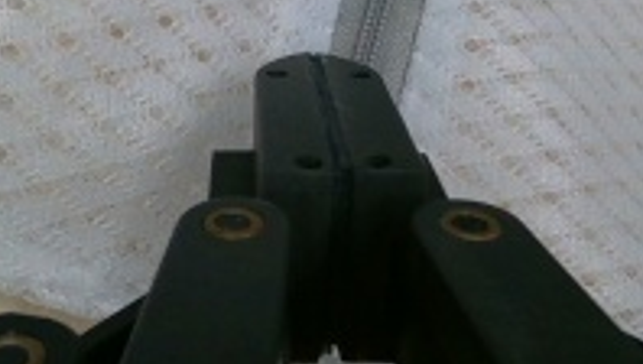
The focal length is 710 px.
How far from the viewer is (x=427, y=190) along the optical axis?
0.249ft

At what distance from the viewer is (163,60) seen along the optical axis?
105mm

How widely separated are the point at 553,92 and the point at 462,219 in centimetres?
6.2

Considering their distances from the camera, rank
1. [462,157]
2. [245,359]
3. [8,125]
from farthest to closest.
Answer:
[462,157]
[8,125]
[245,359]

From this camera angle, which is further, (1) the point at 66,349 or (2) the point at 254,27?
(2) the point at 254,27

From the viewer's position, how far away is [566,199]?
4.83 inches

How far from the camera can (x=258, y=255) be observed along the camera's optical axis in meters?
0.065

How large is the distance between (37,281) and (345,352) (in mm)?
46

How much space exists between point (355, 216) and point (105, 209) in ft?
0.142

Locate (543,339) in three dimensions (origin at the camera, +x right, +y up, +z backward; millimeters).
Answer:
(17, -12, -58)

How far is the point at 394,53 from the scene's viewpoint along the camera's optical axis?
4.55 inches

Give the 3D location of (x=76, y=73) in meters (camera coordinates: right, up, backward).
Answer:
(-0.036, 0.016, -0.100)

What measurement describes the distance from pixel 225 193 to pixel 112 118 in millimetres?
29

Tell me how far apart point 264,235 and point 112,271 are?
42 millimetres

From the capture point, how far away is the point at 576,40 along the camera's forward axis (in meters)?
0.127

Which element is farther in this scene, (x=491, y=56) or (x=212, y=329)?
(x=491, y=56)

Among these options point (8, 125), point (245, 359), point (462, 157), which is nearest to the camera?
point (245, 359)

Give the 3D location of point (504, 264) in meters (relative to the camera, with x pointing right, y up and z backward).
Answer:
(0.016, -0.007, -0.066)

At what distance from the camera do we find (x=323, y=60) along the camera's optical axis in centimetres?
9.5

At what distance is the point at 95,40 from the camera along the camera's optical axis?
101 mm

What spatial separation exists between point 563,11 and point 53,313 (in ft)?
0.324

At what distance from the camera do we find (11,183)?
96 mm

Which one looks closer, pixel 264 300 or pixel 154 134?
pixel 264 300
